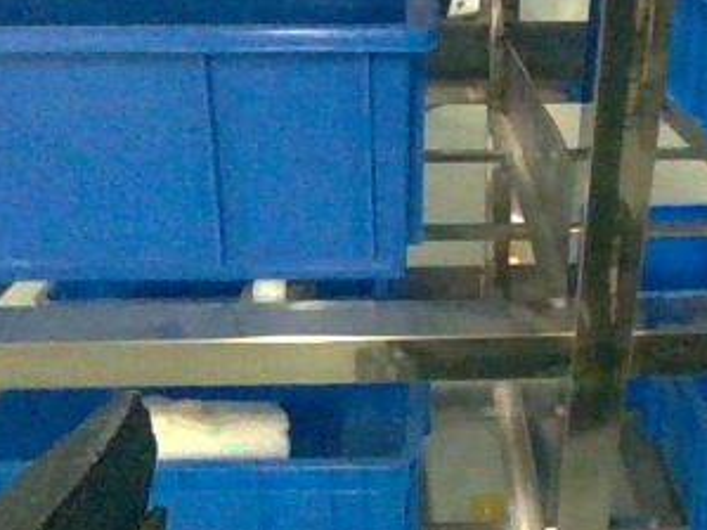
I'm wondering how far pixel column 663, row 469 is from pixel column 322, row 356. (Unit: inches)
29.1 inches
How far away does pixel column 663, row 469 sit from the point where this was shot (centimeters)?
119.8 centimeters
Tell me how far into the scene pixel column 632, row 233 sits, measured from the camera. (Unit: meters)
0.550 meters
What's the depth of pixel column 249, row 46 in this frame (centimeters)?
57.8 centimeters
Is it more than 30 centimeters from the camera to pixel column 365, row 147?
Yes
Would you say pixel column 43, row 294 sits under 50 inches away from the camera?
Yes
